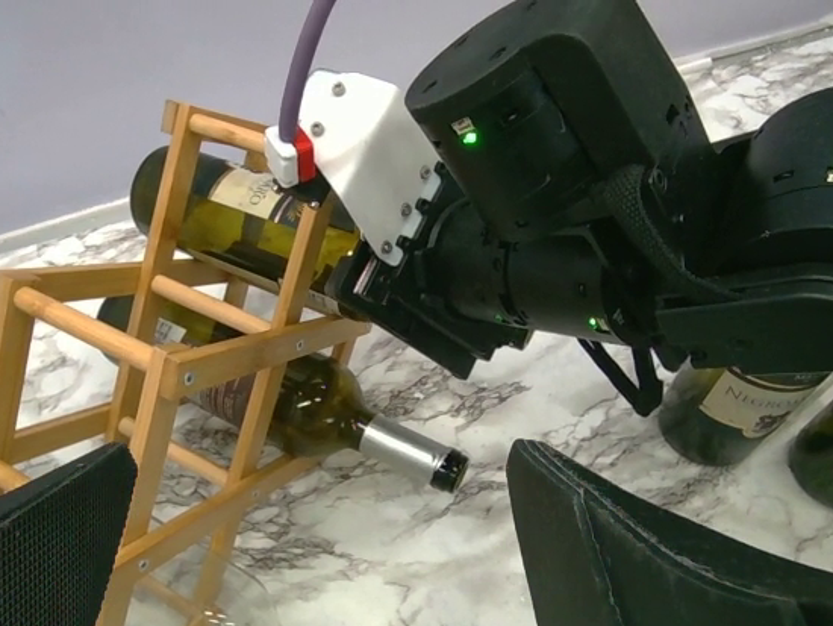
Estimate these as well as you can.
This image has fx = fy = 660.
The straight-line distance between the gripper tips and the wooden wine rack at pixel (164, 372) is 170mm.
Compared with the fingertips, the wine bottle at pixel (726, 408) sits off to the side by 255mm to the right.
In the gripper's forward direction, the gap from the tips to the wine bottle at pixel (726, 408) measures 173mm.
